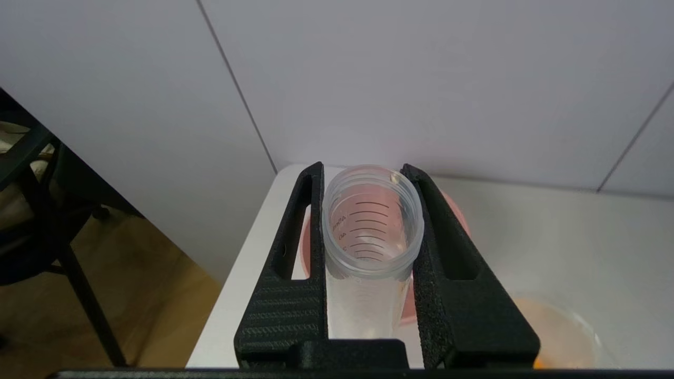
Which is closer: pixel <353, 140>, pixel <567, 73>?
pixel <567, 73>
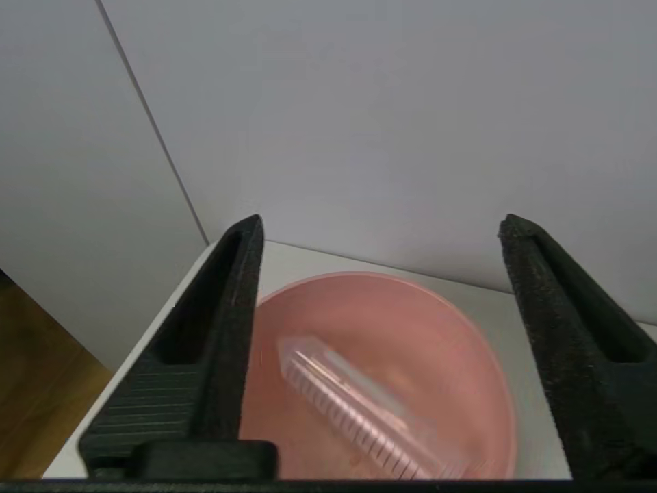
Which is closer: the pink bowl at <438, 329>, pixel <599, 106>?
pixel <599, 106>
